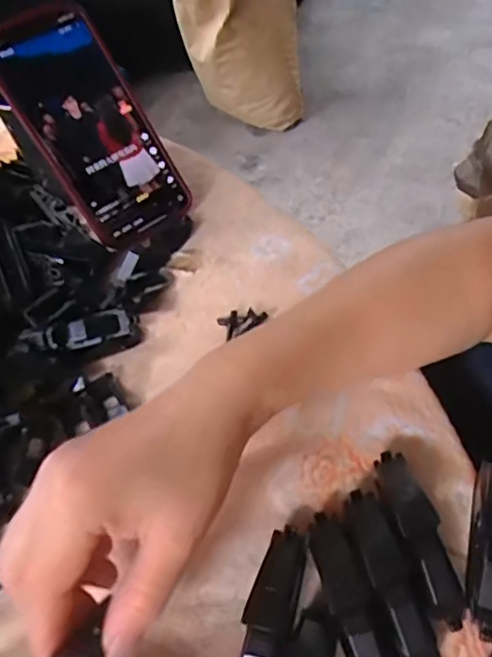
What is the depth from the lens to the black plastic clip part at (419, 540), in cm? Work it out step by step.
Opposite edges: (383, 452), (460, 626)
Actual size parallel to the image plane: about 9.0 cm
Apparent size = sqrt((460 - 383)^2 + (626 - 452)^2) = 190 px
Focal length: about 550 px
Distance = focal length * actual size / apparent size = 550 * 9.0 / 190 = 26.1 cm
